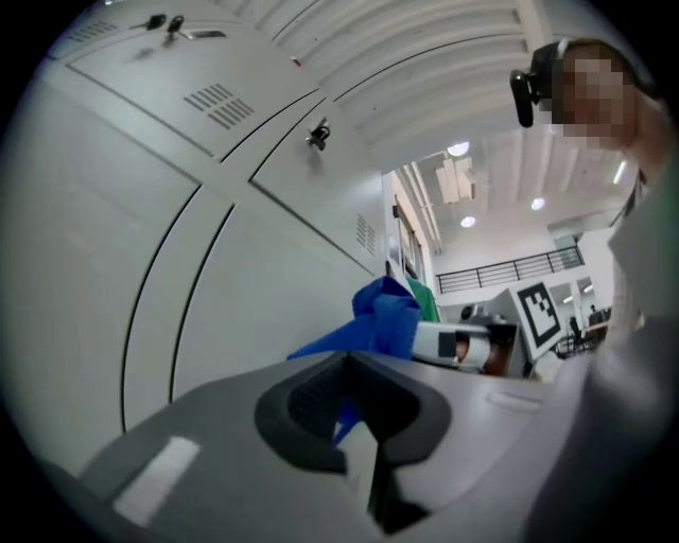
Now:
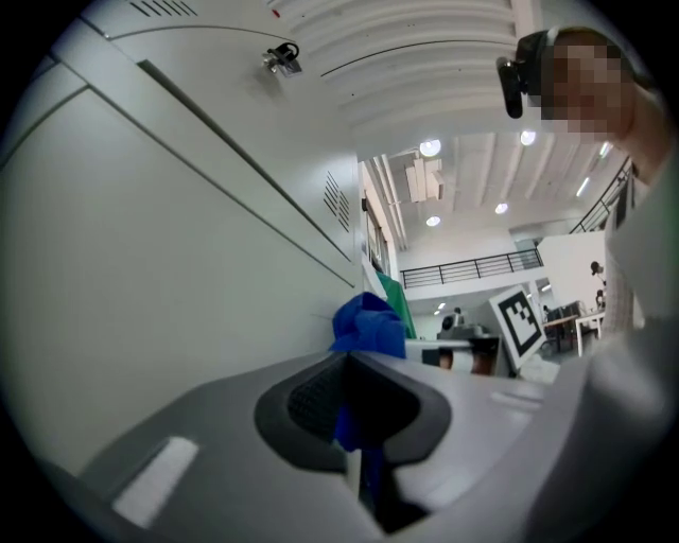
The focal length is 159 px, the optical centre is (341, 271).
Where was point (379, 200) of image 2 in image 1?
[411, 204]
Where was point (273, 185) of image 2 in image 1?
[328, 239]
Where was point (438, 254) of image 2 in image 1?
[475, 256]
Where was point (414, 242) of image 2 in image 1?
[449, 244]
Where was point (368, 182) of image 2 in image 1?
[399, 187]
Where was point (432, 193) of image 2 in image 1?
[464, 193]
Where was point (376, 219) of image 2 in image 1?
[408, 223]
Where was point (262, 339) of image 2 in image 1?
[327, 316]
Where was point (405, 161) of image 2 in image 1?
[434, 163]
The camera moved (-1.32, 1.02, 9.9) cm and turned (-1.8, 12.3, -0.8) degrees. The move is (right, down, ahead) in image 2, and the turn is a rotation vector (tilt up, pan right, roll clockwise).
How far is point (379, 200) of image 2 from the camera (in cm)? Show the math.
Match in image 1: (411, 204)
Lens distortion: small
With the camera's turn undone = (411, 204) rotated by (1.8, -12.3, 0.8) degrees = (375, 203)
Shift in x = 375 − 379 = -4 px, too small to triangulate
Depth by eye ≈ 416.1 cm
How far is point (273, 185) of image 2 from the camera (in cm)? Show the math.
Match in image 1: (328, 239)
Lens distortion: too large to triangulate
Depth by eye ≈ 9.8 cm
